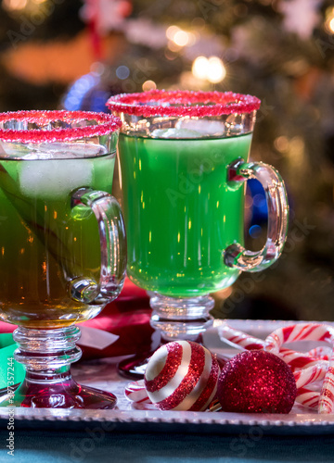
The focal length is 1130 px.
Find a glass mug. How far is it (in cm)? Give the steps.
Pixel: (190, 199)
Edge pixels: (188, 92), (194, 338)
Apparent size = √((194 - 188)² + (338 - 92)²) = 246 px
True size ≈ 12.8 cm
Distance from the camera = focal length · true size / apparent size = 1130 · 12.8 / 246 = 58.8 cm
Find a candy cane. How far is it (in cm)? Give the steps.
Pixel: (262, 344)
Edge pixels: (219, 331), (314, 364)
Apparent size = √((314 - 219)² + (364 - 331)²) = 101 px
True size ≈ 5.3 cm
Distance from the camera = focal length · true size / apparent size = 1130 · 5.3 / 101 = 59.3 cm
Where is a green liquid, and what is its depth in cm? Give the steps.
Pixel: (180, 211)
Edge pixels: (178, 139), (182, 296)
Apparent size = √((182 - 178)² + (296 - 139)²) = 157 px
True size ≈ 8.2 cm
Distance from the camera = focal length · true size / apparent size = 1130 · 8.2 / 157 = 59.0 cm
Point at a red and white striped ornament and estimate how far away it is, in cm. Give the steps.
Pixel: (182, 377)
Edge pixels: (145, 385), (219, 368)
Apparent size = √((219 - 145)² + (385 - 368)²) = 76 px
True size ≈ 3.5 cm
Distance from the camera = focal length · true size / apparent size = 1130 · 3.5 / 76 = 52.0 cm
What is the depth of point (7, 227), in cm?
52.7
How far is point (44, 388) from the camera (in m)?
0.541
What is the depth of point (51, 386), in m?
0.541
